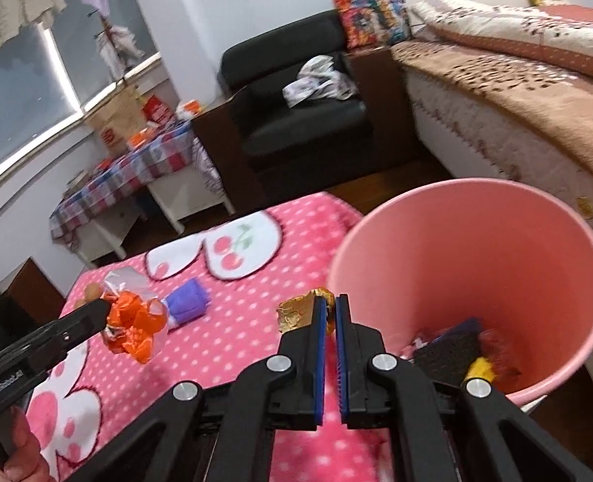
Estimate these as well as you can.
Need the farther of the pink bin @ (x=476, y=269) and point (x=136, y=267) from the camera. point (x=136, y=267)
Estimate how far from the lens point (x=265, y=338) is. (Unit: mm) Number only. 260
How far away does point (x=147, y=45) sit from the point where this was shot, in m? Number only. 1.481
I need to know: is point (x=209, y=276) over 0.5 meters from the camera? Nope.
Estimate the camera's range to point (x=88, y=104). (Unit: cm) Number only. 181.6
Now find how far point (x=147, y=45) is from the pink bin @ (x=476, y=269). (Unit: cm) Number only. 212.2
